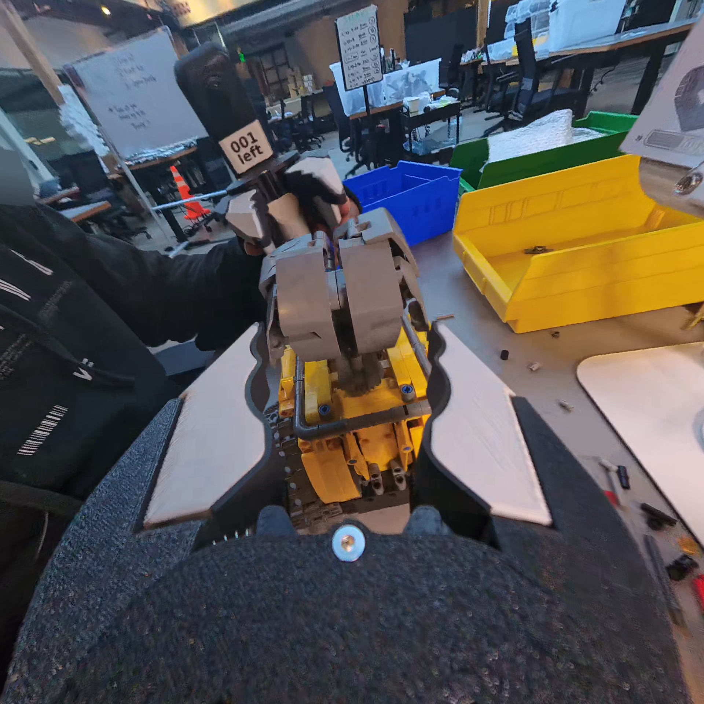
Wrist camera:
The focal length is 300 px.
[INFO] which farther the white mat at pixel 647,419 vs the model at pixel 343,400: the white mat
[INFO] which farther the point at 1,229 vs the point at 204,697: the point at 1,229
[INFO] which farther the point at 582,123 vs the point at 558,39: the point at 558,39
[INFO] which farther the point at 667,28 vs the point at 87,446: the point at 667,28
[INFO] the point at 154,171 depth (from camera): 122.7 inches
